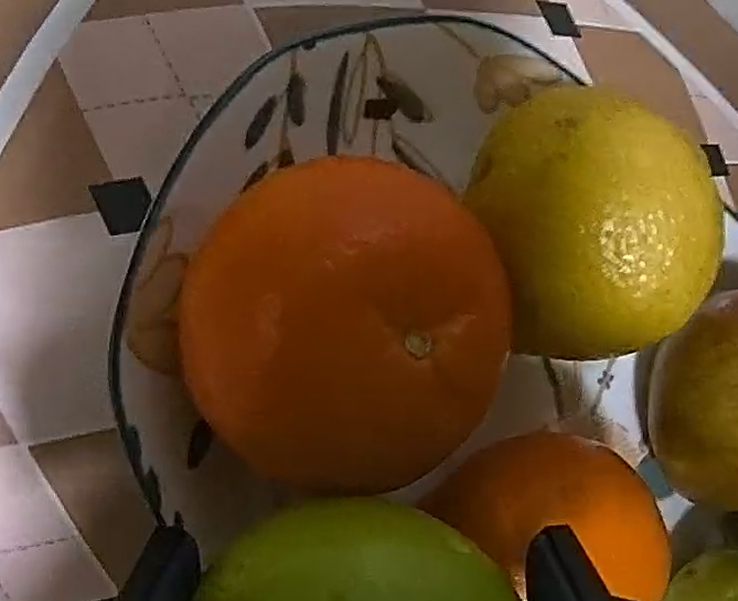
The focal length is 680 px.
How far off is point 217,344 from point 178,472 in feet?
0.116

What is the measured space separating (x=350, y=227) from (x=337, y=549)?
49 millimetres

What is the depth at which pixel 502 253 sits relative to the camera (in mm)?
132

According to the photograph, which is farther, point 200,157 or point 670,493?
point 670,493

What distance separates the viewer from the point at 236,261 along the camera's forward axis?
0.107m

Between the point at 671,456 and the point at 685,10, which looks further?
the point at 685,10

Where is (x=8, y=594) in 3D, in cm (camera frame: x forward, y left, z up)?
(13.0, 8.4, -6.7)

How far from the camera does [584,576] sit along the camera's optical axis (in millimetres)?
92

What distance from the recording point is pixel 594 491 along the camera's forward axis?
0.435 feet

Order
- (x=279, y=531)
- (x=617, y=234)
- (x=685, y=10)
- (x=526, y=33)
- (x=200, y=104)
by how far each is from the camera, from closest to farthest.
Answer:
(x=279, y=531)
(x=617, y=234)
(x=200, y=104)
(x=526, y=33)
(x=685, y=10)

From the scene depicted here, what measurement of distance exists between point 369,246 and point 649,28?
173 mm

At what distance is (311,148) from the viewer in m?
0.149

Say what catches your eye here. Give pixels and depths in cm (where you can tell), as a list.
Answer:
- glass plate (174, 185)
- checked mat (24, 295): 13.6 cm

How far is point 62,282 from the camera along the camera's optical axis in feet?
0.459

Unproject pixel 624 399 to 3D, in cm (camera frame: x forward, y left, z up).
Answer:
(19.3, -7.7, -2.9)

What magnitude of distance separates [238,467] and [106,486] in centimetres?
3.2

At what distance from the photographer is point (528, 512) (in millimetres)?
130

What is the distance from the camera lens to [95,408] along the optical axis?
5.57 inches
